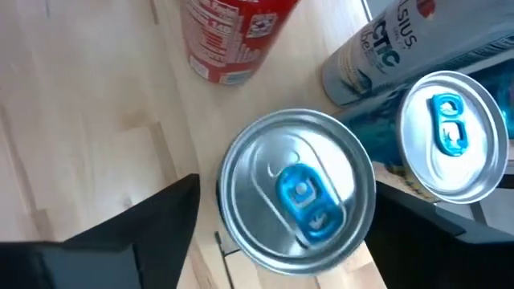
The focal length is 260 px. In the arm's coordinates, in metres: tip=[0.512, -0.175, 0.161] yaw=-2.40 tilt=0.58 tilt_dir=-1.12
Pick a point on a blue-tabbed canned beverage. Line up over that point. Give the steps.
Blue-tabbed canned beverage: at (297, 193)
Going straight down, the gripper lands at: (280, 186)
Error right in the picture ≈ -0.003 m
Error up in the picture ≈ -0.003 m
Picture right, in the arm's axes = (cos(yaw), sin(yaw)) = (cos(-2.40), sin(-2.40)) = (-0.737, -0.675)
Picture up, in the arm's axes = (-sin(yaw), cos(yaw)) = (0.675, -0.737)
Move = error right * picture right + error up * picture up = -0.003 * (-0.737, -0.675) + (-0.003) * (0.675, -0.737) = (0.000, 0.004) m
Target = tip + move = (0.512, -0.175) + (0.000, 0.004) = (0.512, -0.171) m
Distance to move = sqrt(0.000^2 + 0.004^2) = 0.004 m
Lined up before the move (within 0.02 m)? 0.004 < 0.02, so yes
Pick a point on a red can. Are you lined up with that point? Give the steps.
Red can: at (229, 36)
Going straight down, the gripper lands at: (280, 186)
Error right in the picture ≈ -0.022 m
Error up in the picture ≈ 0.080 m
Picture right, in the arm's axes = (cos(yaw), sin(yaw)) = (cos(-2.40), sin(-2.40)) = (-0.737, -0.675)
Picture up, in the arm's axes = (-sin(yaw), cos(yaw)) = (0.675, -0.737)
Move = error right * picture right + error up * picture up = -0.022 * (-0.737, -0.675) + 0.080 * (0.675, -0.737) = (0.070, -0.044) m
Target = tip + move = (0.512, -0.175) + (0.070, -0.044) = (0.582, -0.219) m
Distance to move = sqrt(0.070^2 + (-0.044)^2) = 0.083 m
Lined up (within 0.02 m)? 0.083 >= 0.02, so no
